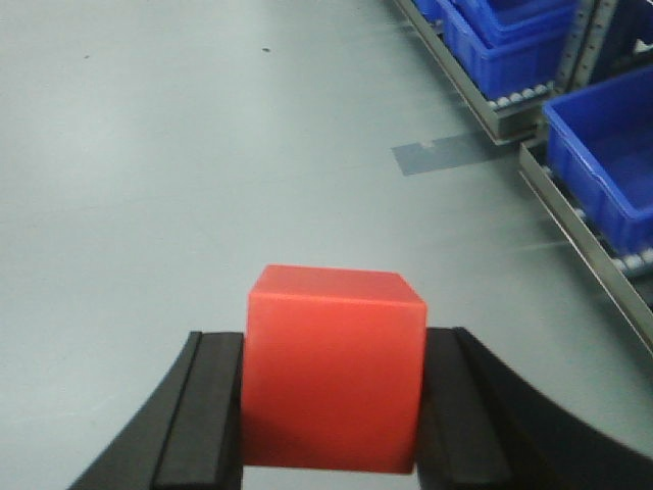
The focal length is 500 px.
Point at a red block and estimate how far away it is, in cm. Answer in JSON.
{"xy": [337, 336], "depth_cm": 9.1}
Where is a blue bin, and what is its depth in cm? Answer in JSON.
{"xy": [588, 138], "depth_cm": 122.6}
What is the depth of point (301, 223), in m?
1.32
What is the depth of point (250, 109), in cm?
168.1
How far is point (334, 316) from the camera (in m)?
0.09
